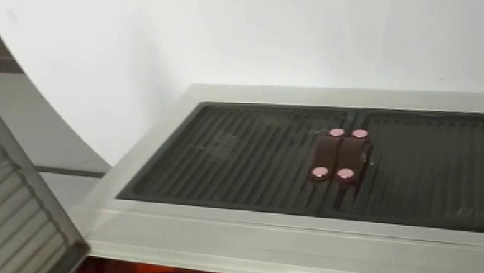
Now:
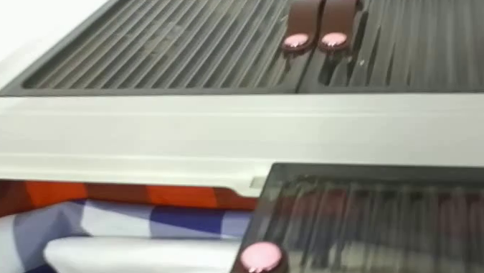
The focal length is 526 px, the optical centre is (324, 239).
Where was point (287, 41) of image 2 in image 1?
[314, 171]
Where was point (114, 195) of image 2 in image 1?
[193, 272]
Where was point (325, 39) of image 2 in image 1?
[339, 173]
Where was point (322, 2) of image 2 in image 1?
[340, 141]
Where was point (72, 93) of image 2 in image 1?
[169, 200]
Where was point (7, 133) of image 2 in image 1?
[129, 229]
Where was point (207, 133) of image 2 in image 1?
[259, 240]
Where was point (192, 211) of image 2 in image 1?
out of view
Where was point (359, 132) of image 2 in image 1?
[355, 249]
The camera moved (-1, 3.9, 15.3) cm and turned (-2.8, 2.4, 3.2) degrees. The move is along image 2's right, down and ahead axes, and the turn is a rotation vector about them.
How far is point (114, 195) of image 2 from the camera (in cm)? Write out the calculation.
In image 1: (193, 272)
Lens distortion: small
Without the rotation = (193, 272) rotated by (2.8, -2.4, -3.2) degrees = (171, 254)
Parallax in y = 254 − 195 = 59 px
Pixels from centre = 254 − 239 = 15 px
Depth = (focal length × move down − pixels from centre × move ahead) / parallax = (526 × 3.9 − 15 × 15.3) / 59 = (2051.4 − 229.5) / 59 = 1821.9 / 59 = 30.9 cm
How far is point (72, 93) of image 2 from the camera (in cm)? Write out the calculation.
In image 1: (169, 200)
Lens distortion: small
Without the rotation = (169, 200) rotated by (2.8, -2.4, -3.2) degrees = (141, 183)
Parallax in y = 183 − 93 = 90 px
Pixels from centre = 183 − 239 = -56 px
Depth = (focal length × move down − pixels from centre × move ahead) / parallax = (526 × 3.9 − (-56) × 15.3) / 90 = (2051.4 − (-856.8)) / 90 = 2908.2 / 90 = 32.3 cm
